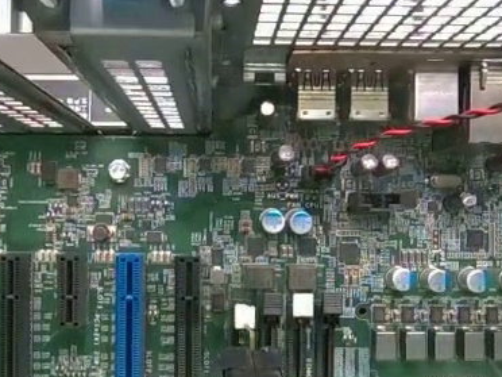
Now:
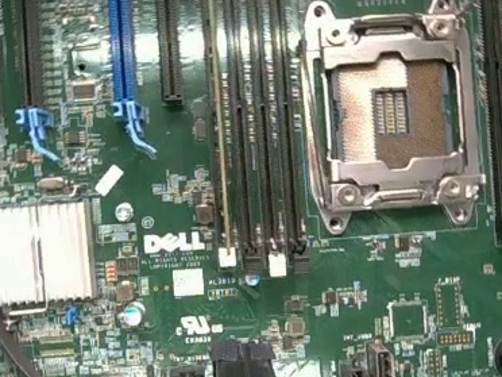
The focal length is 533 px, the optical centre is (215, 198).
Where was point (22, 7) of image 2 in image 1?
[9, 371]
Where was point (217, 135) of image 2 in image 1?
out of view
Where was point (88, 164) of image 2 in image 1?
out of view
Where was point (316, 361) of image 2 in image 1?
out of view
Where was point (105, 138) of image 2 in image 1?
out of view
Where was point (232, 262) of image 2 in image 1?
out of view
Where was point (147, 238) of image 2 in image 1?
out of view
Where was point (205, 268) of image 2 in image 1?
out of view
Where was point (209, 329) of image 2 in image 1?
out of view
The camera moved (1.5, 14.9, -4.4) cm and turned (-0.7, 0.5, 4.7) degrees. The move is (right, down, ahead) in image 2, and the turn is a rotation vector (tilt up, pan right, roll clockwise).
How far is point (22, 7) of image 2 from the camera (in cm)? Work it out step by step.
In image 1: (9, 371)
Lens distortion: small
Corrected for the turn = (9, 371) rotated by (0.7, -0.5, -4.7) degrees = (19, 381)
Parallax in y = 381 - 7 = 374 px
Pixels from centre = 381 - 198 = 183 px
Depth = (focal length * move down - pixels from centre * move ahead) / parallax = (533 * 14.9 - 183 * (-4.4)) / 374 = (7941.7 - (-805.2)) / 374 = 8746.9 / 374 = 23.4 cm
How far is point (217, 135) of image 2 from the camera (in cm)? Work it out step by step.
In image 1: out of view, so can't triangulate
Estimated depth ~ 23.4 cm
